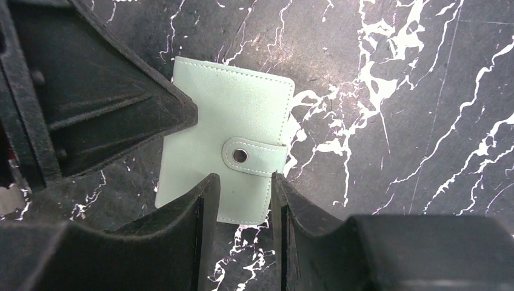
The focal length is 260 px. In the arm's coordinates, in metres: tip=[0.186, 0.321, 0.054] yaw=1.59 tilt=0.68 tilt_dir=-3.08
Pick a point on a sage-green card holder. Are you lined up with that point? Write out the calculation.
Sage-green card holder: at (236, 142)
Spot straight below the gripper: (246, 167)
Error right in the picture ≈ -0.007 m
Error up in the picture ≈ 0.016 m
Picture right, in the arm's axes = (cos(yaw), sin(yaw)) = (cos(1.59), sin(1.59)) = (-0.019, 1.000)
Picture up, in the arm's axes = (-sin(yaw), cos(yaw)) = (-1.000, -0.019)
Move = error right × picture right + error up × picture up = -0.007 × (-0.019, 1.000) + 0.016 × (-1.000, -0.019) = (-0.016, -0.007) m
Goal = tip + move = (0.186, 0.321) + (-0.016, -0.007) = (0.170, 0.314) m
Length of the move = √((-0.016)² + (-0.007)²) = 0.017 m
Lined up (within 0.02 m)? 0.017 < 0.02, so yes
